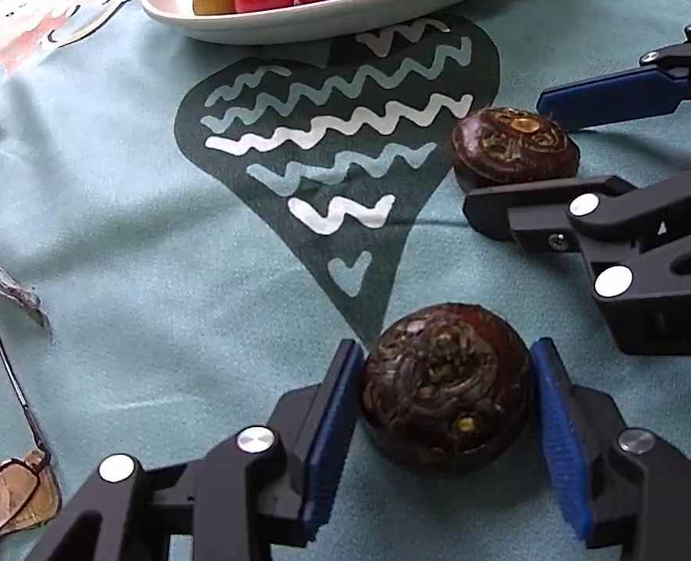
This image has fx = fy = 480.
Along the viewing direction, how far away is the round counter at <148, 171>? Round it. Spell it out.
Eighteen centimetres.

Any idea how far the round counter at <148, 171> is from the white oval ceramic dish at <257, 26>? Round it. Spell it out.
Eight centimetres.

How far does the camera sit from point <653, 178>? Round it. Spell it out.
Fourteen centimetres.

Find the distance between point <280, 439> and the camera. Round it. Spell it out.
Eight centimetres.

